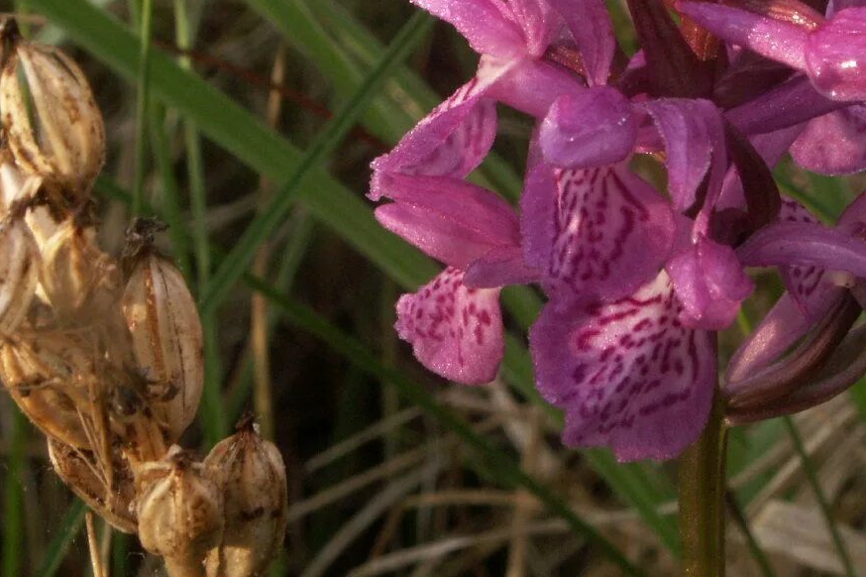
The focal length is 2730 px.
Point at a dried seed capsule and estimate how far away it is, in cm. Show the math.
Pixel: (165, 341)
Edges: (148, 251), (181, 434)
Size in the image = sqrt((181 - 148)**2 + (434 - 251)**2) = 186 px
Physical size ~ 1.3 cm
Depth = focal length * physical size / size in the image = 2730 * 1.3 / 186 = 19.1 cm
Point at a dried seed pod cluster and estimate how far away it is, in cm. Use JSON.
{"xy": [140, 418], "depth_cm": 18.6}
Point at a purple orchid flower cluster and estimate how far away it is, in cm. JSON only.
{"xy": [694, 119], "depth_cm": 18.8}
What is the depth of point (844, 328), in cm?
19.9
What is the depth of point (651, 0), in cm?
19.1
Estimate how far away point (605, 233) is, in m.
0.194
